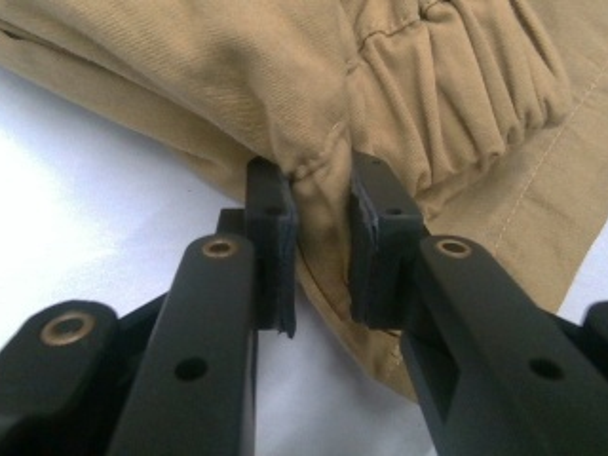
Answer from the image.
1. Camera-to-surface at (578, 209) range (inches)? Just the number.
4.4
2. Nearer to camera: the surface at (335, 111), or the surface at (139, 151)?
surface at (335, 111)
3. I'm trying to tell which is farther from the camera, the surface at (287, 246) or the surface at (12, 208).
surface at (12, 208)
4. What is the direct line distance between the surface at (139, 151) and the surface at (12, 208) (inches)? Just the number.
1.4
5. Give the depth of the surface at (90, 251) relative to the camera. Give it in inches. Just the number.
4.1
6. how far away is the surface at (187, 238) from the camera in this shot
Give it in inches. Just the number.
4.2
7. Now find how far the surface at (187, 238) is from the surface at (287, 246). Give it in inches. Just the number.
1.7
